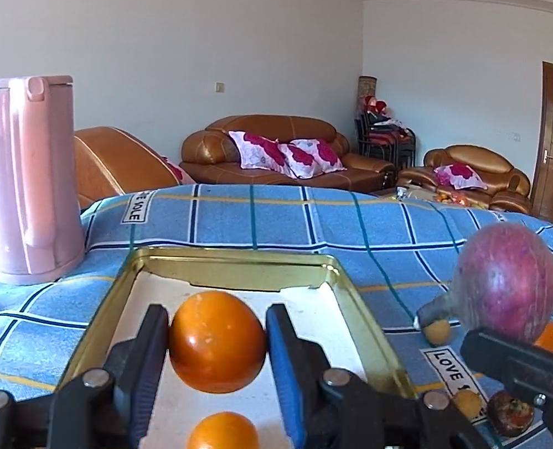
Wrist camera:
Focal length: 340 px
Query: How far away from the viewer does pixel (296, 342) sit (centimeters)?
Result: about 9.5 cm
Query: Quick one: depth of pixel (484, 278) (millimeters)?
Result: about 103 mm
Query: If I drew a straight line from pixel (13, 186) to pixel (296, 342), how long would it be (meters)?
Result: about 0.316 m
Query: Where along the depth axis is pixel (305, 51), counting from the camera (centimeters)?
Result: about 349.9 cm
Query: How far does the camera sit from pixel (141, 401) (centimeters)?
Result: about 7.1 cm
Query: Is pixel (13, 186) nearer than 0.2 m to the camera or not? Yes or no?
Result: no
